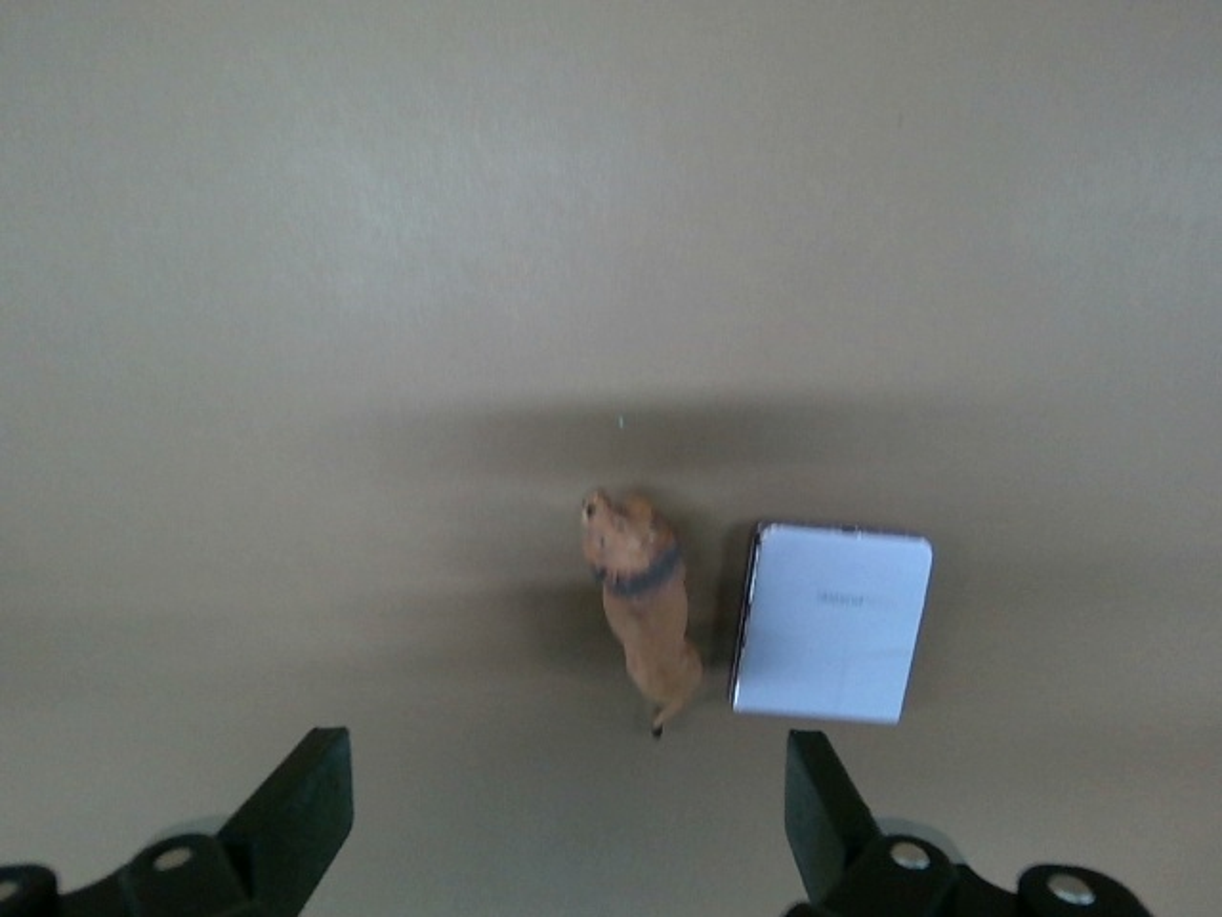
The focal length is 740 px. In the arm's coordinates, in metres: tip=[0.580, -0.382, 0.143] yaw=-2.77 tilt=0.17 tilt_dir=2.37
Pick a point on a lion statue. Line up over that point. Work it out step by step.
Lion statue: at (640, 608)
Going straight down, the gripper lands at: (566, 530)
Offset right in the image ~ 0.026 m
Offset up in the image ~ -0.013 m
Image right, in the arm's axes = (cos(yaw), sin(yaw)) = (cos(-2.77), sin(-2.77)) = (-0.932, -0.363)
Image up, in the arm's axes = (-sin(yaw), cos(yaw)) = (0.363, -0.932)
Move = offset right * image right + offset up * image up = 0.026 * (-0.932, -0.363) + (-0.013) * (0.363, -0.932) = (-0.029, 0.003) m
Target = tip + move = (0.580, -0.382) + (-0.029, 0.003) = (0.551, -0.379) m
Length of the move = sqrt((-0.029)**2 + 0.003**2) = 0.029 m
Lined up already (within 0.02 m)? 0.029 >= 0.02, so no
